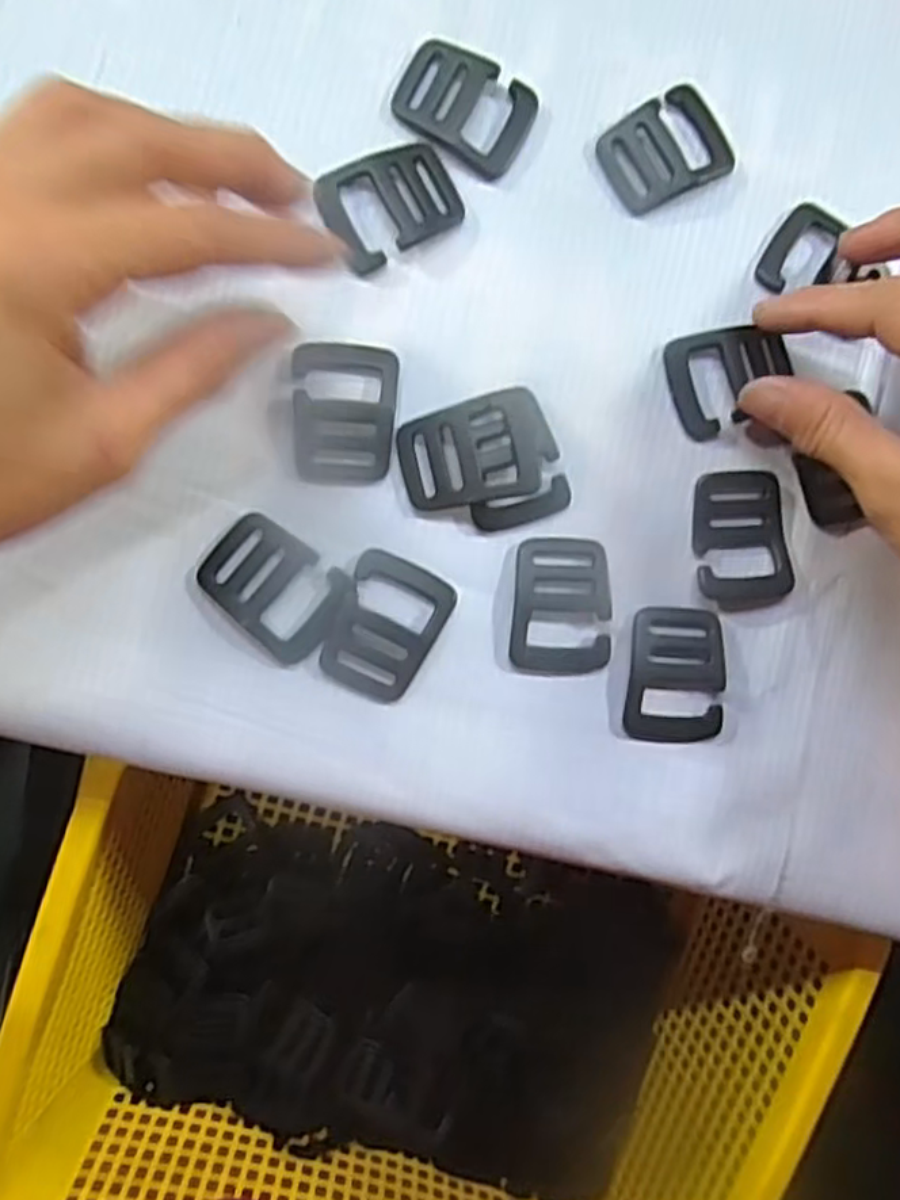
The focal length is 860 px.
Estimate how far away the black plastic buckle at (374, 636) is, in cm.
27.1
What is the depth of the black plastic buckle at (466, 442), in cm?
27.3
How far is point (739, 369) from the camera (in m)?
0.285
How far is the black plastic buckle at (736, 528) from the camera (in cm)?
28.7
